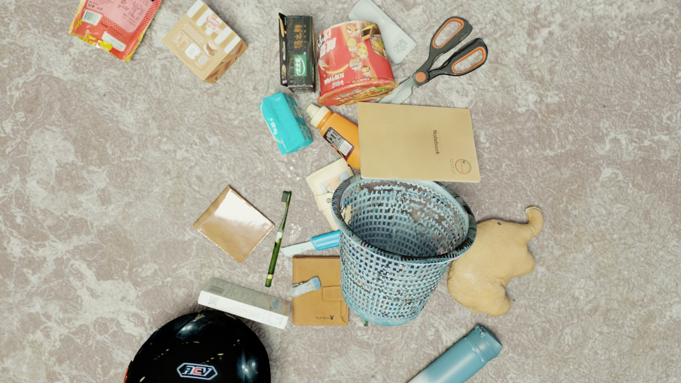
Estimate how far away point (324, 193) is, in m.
0.878
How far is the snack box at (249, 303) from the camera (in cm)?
87.8
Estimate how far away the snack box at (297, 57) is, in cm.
80.8
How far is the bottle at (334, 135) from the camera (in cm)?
85.9
